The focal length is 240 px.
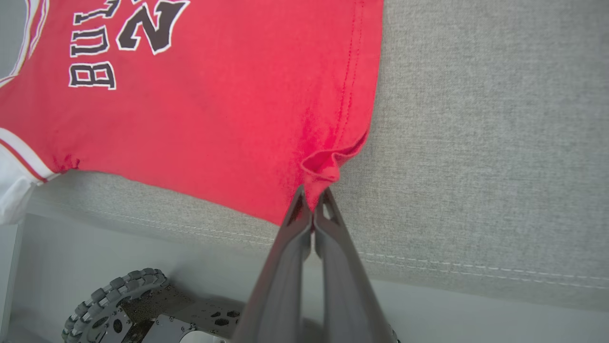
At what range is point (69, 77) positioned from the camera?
19.7 centimetres

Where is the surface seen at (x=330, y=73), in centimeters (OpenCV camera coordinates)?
(1.6, -5.8, 14.1)

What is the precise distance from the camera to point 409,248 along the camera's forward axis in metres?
0.138

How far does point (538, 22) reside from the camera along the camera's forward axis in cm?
11.8

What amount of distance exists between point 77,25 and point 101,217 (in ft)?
0.557

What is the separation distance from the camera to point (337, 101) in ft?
0.457

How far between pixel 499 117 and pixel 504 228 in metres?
0.060

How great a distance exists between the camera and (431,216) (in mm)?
133

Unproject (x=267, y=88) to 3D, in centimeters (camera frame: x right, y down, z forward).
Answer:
(-2.4, -5.3, 15.4)

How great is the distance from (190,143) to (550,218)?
0.225 meters

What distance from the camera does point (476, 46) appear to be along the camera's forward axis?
12.5 cm

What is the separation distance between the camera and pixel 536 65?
11.8cm

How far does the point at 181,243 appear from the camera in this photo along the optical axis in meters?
0.190

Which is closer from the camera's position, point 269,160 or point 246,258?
point 269,160

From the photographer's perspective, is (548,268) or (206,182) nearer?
(548,268)

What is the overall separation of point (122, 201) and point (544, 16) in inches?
12.56

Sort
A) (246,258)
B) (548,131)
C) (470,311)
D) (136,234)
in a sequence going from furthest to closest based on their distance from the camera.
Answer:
(136,234), (246,258), (470,311), (548,131)

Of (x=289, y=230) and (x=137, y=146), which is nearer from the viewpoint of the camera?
(x=289, y=230)

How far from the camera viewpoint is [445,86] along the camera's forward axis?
12.9 centimetres

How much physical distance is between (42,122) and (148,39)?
0.453 ft

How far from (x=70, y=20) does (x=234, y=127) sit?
0.616 feet

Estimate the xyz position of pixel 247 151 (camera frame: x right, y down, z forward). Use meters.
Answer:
(-0.039, -0.013, 0.161)

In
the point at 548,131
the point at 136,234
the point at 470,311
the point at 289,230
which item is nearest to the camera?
the point at 289,230
